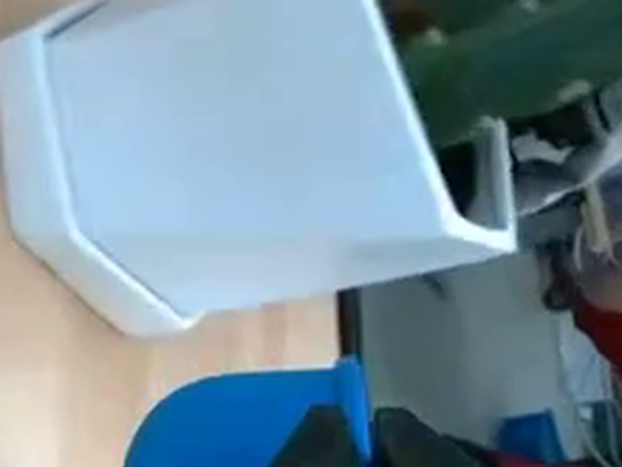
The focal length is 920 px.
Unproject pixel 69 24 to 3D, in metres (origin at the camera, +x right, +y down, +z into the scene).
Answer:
(-0.081, -0.070, 0.307)

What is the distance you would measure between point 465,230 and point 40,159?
135 mm

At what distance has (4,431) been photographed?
0.273 m

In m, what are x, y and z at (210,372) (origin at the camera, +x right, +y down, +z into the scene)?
(-0.045, 0.061, 0.399)

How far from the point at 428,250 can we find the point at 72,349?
0.129 metres

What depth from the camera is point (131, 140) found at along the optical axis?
0.927 ft

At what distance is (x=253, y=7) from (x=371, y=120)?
0.046 m

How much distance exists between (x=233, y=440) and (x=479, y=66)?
17.9 cm

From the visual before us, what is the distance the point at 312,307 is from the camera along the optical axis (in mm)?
526

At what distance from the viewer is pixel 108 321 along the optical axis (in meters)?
0.336

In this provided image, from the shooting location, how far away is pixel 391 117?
248 mm

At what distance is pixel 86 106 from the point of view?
0.289 m

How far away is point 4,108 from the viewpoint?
0.988 ft

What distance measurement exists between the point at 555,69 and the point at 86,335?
180 mm

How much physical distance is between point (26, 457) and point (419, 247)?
0.138 m

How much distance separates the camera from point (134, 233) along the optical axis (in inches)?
11.37

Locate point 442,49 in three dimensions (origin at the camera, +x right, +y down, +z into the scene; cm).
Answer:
(3.8, -5.3, 27.1)

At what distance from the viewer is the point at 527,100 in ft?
0.914
